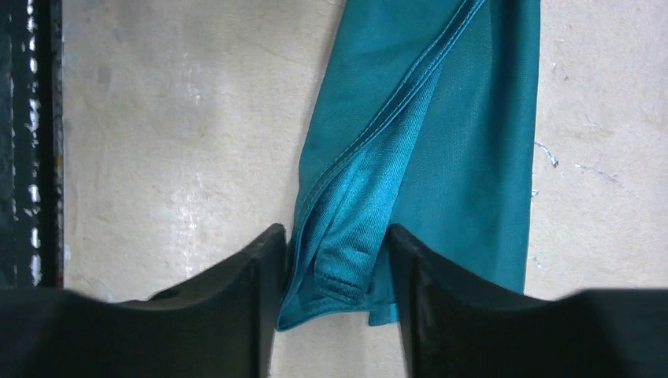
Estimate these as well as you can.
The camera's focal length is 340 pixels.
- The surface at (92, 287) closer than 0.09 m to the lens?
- nope
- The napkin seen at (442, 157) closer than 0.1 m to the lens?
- nope
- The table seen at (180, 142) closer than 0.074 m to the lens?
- nope
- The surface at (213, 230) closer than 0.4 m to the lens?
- yep
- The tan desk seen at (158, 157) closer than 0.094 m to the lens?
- nope
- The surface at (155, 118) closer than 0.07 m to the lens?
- nope
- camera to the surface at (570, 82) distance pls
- 0.176 m
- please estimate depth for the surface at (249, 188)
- 0.165 m
